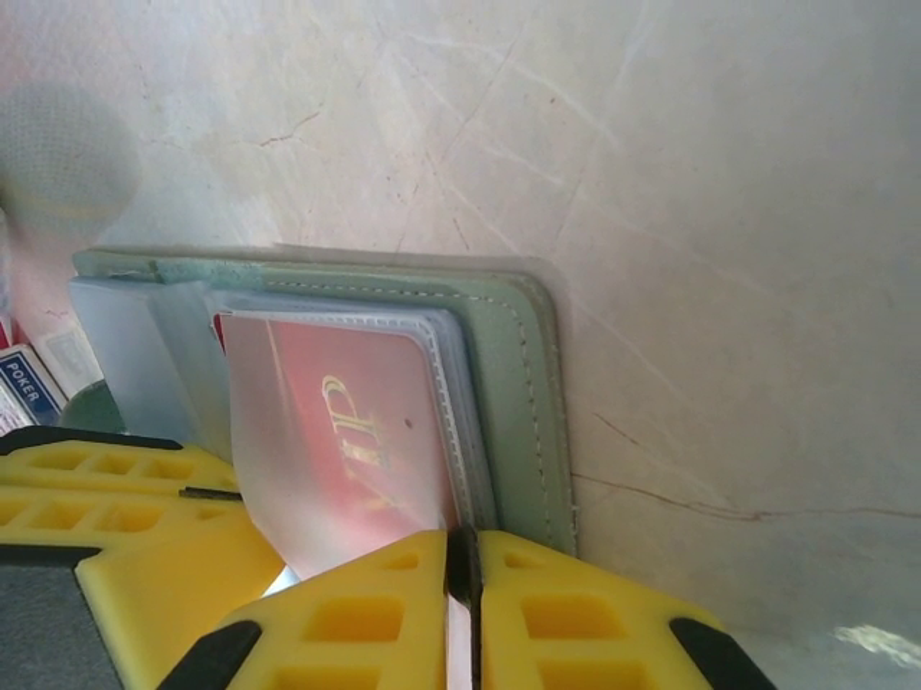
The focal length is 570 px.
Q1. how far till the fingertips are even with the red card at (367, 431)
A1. 8 mm

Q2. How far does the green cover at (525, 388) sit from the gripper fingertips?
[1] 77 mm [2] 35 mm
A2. 2

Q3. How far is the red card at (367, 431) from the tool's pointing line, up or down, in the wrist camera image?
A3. Up: 20 mm

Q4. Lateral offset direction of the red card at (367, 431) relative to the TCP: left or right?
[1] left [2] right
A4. 1

